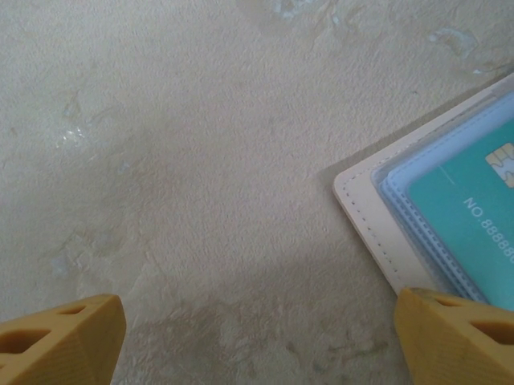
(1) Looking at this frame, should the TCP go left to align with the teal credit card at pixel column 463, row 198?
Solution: Nope.
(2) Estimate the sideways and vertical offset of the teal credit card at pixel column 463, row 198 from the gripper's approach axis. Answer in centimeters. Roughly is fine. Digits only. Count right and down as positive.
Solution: 6, -3
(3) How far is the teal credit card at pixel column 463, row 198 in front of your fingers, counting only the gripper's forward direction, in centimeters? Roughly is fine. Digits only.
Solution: 1
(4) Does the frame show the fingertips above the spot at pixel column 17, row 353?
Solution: Yep.
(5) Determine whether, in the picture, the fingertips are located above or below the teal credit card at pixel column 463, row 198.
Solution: Below.
